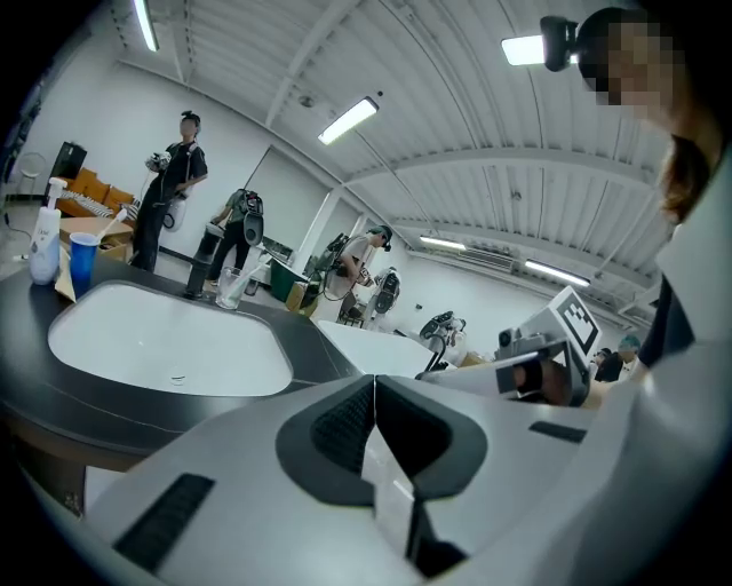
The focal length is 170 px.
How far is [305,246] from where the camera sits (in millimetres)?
3662

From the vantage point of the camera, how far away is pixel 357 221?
4.354 meters

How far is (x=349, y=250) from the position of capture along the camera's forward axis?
1543 millimetres

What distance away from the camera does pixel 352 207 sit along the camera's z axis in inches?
161.83

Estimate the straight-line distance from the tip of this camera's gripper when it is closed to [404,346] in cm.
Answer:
176.4

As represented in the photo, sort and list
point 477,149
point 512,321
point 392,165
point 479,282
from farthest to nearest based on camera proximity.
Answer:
point 479,282
point 512,321
point 392,165
point 477,149

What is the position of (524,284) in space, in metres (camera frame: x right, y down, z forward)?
(3.413, -0.146, 3.043)

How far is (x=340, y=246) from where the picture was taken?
5.184 feet

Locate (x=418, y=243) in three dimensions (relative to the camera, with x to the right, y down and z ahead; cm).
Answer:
(147.1, -143.5, 496.9)

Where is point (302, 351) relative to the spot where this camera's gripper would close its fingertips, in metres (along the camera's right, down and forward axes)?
(-0.175, 0.101, 0.298)

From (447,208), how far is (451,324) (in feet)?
7.905

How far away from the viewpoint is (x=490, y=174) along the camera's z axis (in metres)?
1.709

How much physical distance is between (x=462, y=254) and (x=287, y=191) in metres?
4.328

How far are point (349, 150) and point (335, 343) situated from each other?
3.168 m

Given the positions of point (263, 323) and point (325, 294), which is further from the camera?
point (325, 294)

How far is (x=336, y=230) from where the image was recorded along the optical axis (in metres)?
4.070

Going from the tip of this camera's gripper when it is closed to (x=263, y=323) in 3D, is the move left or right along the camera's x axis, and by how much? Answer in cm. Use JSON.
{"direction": "left", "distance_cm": 30.8}

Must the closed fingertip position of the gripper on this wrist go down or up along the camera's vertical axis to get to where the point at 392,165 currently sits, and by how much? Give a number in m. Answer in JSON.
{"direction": "up", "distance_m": 2.109}

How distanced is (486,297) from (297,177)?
5.113 m

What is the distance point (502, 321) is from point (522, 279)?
1.046 meters

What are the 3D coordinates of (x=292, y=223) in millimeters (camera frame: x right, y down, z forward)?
(-1640, -1445, 3394)

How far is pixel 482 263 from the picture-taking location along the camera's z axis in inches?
145.60

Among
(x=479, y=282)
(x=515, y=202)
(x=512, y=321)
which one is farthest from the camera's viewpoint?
(x=479, y=282)

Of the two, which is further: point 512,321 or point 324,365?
point 512,321

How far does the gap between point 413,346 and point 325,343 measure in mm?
1606

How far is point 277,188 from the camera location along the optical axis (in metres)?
2.920

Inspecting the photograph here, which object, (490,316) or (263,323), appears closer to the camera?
(263,323)
